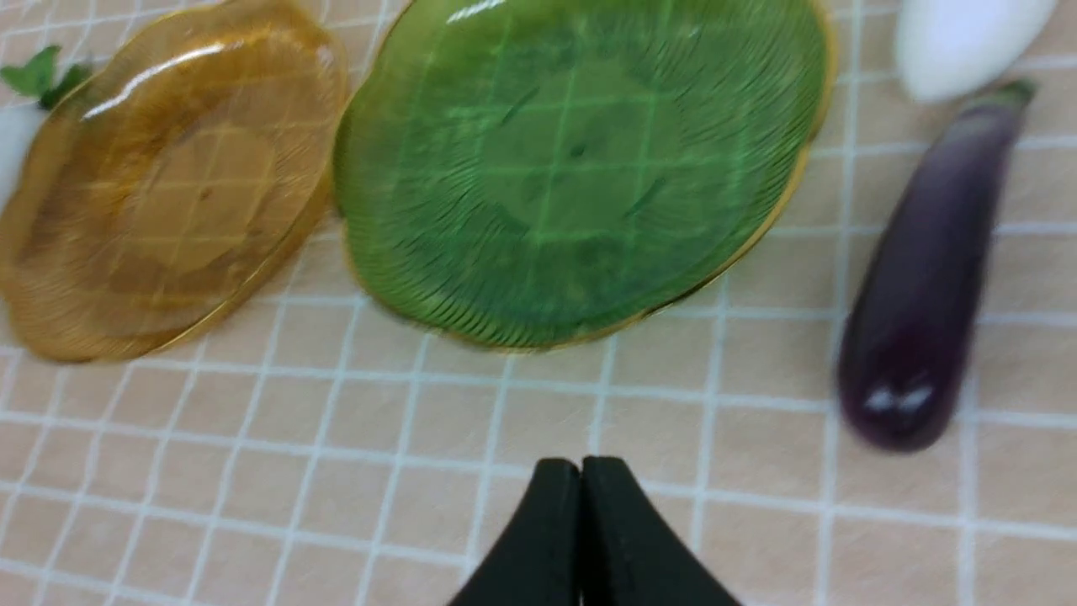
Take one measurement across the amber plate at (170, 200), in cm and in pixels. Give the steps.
Actual size ≈ 25.2 cm
Opposite edges: (13, 326), (334, 38)
Size in pixels = √((334 - 13)² + (326 - 38)²) = 431 px
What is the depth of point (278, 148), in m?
0.493
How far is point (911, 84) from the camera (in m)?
0.334
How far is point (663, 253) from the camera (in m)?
0.361
